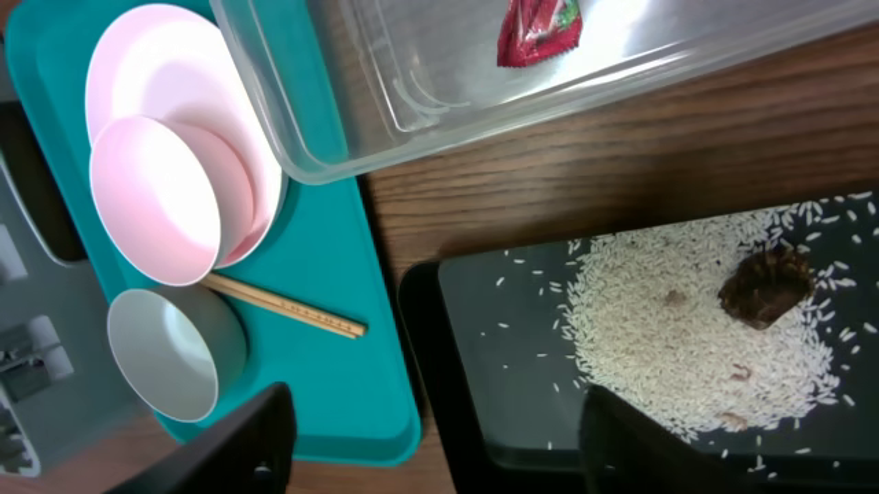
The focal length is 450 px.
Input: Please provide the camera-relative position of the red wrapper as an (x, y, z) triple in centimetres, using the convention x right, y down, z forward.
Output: (5.3, -10.9, 22.0)
